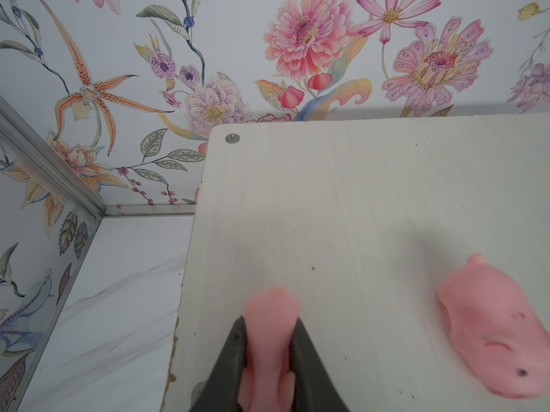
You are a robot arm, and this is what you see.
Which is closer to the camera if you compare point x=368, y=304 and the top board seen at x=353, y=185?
It looks like point x=368, y=304 is nearer.

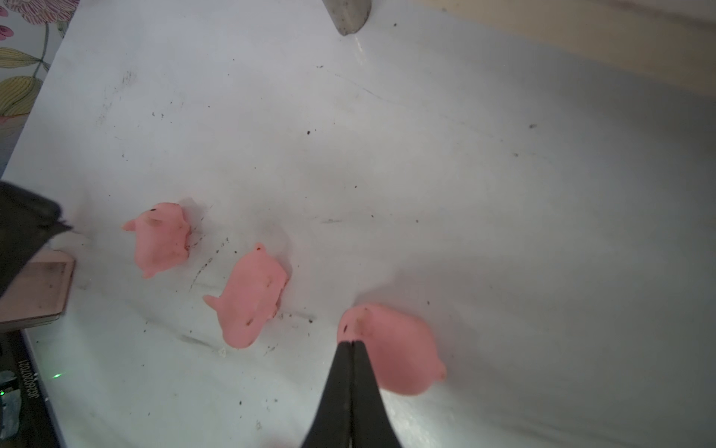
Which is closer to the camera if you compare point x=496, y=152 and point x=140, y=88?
It looks like point x=496, y=152 is nearer.

